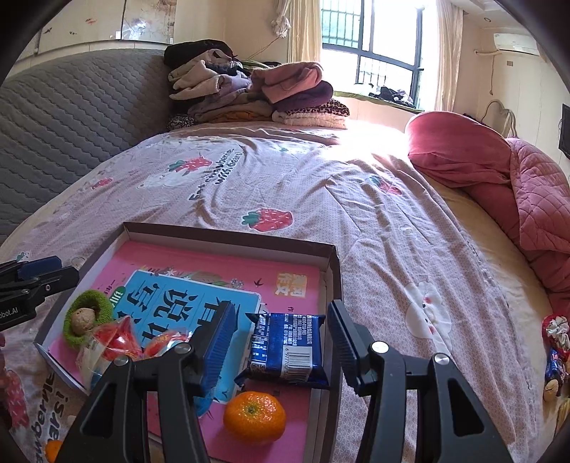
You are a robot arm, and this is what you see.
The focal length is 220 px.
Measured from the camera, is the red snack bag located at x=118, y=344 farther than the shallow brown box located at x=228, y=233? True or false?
False.

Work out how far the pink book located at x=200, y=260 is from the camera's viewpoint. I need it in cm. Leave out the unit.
25.0

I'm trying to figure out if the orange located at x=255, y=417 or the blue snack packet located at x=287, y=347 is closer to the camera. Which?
orange

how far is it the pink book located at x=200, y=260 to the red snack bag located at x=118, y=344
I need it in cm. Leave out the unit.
14.8

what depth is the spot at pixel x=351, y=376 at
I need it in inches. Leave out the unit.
2.8

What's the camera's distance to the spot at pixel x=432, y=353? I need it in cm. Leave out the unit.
15.1

